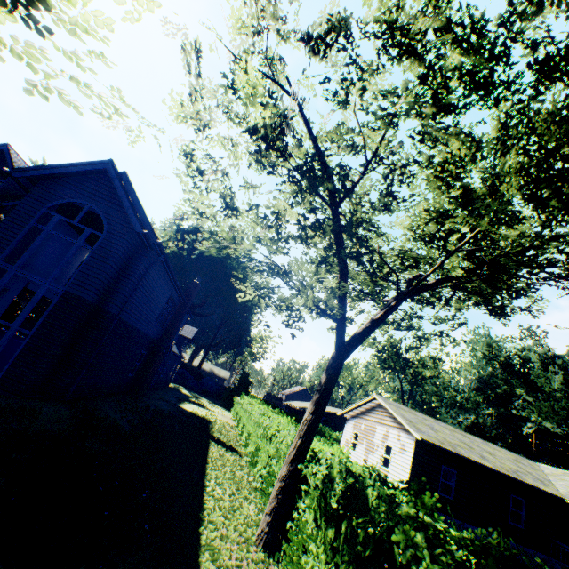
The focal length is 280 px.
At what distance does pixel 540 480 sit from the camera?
18906mm

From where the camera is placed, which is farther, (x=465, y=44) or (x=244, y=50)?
(x=244, y=50)

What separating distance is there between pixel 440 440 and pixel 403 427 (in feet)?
7.45

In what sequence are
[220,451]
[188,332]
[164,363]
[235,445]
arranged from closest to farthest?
[220,451], [235,445], [164,363], [188,332]

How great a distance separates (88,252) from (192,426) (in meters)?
11.8

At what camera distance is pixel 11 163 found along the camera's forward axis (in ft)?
55.8

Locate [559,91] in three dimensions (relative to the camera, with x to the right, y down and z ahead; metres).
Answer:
(6.15, -4.32, 6.36)

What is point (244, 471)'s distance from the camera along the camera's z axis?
11742 millimetres

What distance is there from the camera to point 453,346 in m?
45.2

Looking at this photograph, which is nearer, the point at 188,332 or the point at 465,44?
the point at 465,44

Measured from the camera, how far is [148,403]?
16.7 m

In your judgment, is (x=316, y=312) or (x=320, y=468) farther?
(x=316, y=312)

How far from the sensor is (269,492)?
9453 millimetres

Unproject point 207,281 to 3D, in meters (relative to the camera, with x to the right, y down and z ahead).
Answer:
(-15.27, -0.62, 56.50)

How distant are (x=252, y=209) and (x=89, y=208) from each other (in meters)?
9.44

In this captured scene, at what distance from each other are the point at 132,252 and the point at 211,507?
9702 millimetres

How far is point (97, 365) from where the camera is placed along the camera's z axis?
1234 cm

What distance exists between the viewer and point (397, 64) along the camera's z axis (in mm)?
5996

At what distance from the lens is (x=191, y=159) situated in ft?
25.9

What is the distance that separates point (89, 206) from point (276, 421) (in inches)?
468

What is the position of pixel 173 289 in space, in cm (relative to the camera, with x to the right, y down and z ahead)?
(-716, 32, 1839)

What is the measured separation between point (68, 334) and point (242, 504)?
8.26 meters

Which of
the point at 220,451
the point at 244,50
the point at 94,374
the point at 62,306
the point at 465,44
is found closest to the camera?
the point at 465,44
